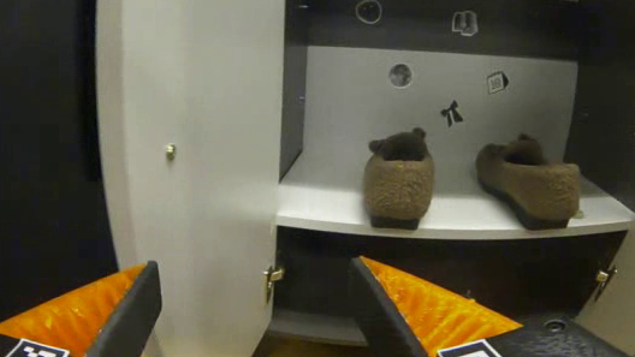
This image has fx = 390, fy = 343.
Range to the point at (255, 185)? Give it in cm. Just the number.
33.2
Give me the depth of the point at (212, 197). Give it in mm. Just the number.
244
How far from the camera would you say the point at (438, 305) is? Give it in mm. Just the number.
116
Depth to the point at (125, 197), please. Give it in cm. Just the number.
15.2
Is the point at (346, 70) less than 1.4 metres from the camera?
Yes.
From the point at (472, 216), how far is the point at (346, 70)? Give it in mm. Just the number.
339
